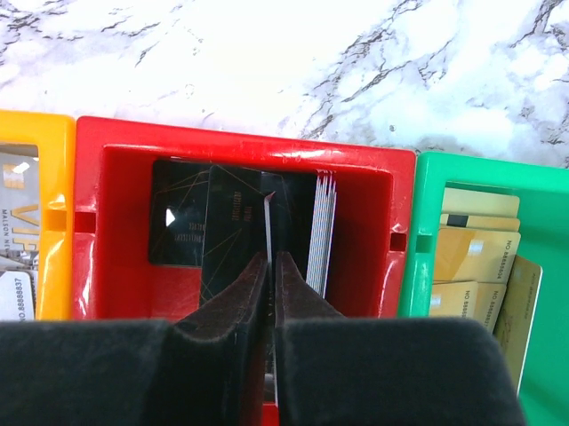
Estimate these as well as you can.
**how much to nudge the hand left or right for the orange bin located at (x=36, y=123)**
7.5 centimetres left or so.

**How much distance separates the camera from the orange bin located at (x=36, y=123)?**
The camera is 11.2 centimetres from the orange bin located at (x=36, y=123).

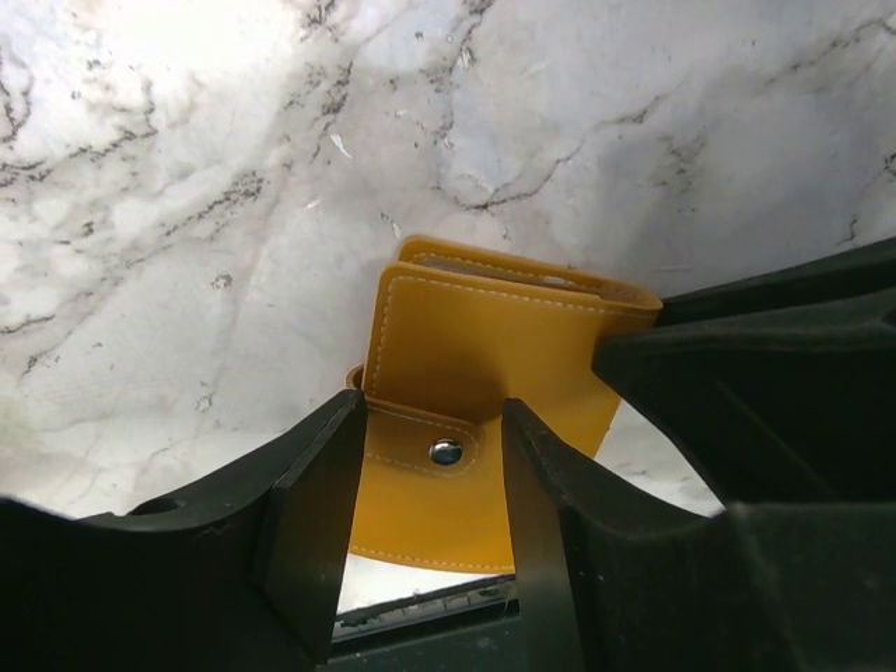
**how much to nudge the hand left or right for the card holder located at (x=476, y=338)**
1.3 centimetres right or so.

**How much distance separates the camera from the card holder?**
The camera is 14.5 centimetres from the card holder.

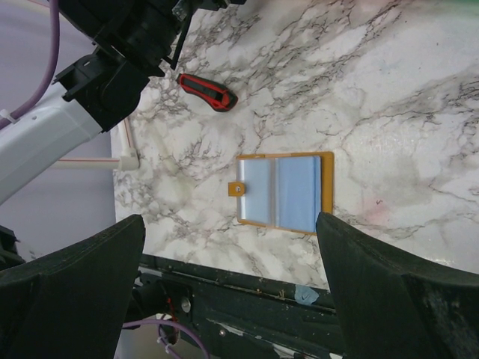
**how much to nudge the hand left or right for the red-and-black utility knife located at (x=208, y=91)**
4.5 centimetres left or so.

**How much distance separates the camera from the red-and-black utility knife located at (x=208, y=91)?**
The camera is 47.5 centimetres from the red-and-black utility knife located at (x=208, y=91).

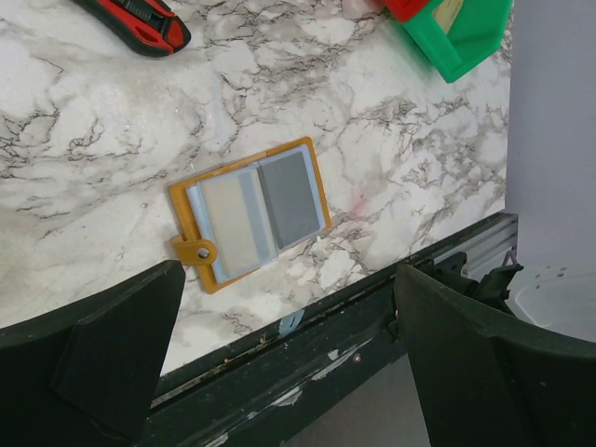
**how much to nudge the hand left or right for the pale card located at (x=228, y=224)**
5.7 centimetres left or so.

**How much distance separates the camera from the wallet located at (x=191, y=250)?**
The camera is 29.0 centimetres from the wallet located at (x=191, y=250).

